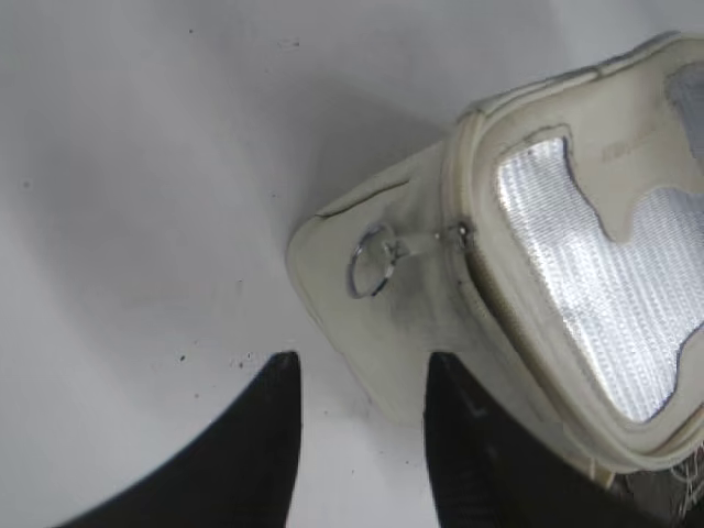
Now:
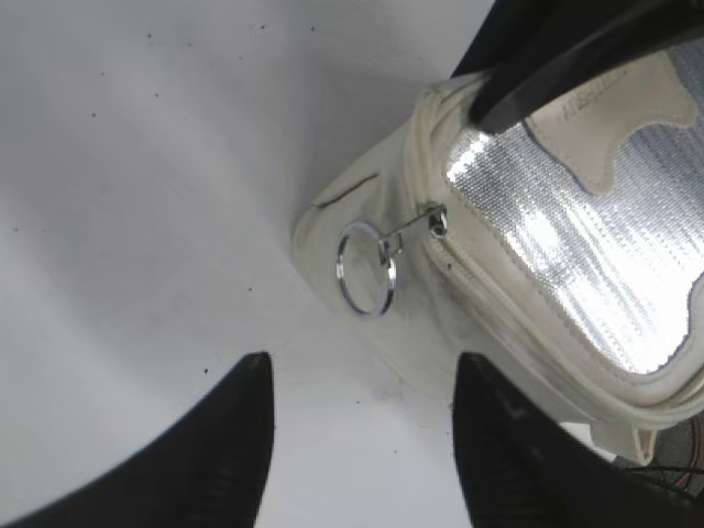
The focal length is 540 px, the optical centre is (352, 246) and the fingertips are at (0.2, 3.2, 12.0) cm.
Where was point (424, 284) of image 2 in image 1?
[428, 297]
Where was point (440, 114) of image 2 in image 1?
[487, 130]
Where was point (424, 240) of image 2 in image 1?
[445, 252]
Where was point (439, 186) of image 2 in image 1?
[476, 199]
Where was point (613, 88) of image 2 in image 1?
[643, 144]
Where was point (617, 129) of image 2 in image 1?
[640, 184]
